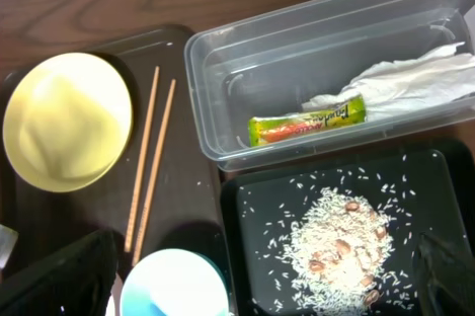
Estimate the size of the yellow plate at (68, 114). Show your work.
True size ≈ 18.6 cm
Edges: (35, 186), (99, 58)
Size in the image = √((99 - 35)² + (186 - 58)²) = 143 px
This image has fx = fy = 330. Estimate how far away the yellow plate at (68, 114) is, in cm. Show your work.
Depth = focal length · true size / size in the image = 330 · 18.6 / 143 = 42.9 cm
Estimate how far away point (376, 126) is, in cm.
34.8
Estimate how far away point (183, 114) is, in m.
0.42
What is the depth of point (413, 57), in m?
0.39
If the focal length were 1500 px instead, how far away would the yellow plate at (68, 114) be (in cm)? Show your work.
Depth = focal length · true size / size in the image = 1500 · 18.6 / 143 = 195.1 cm
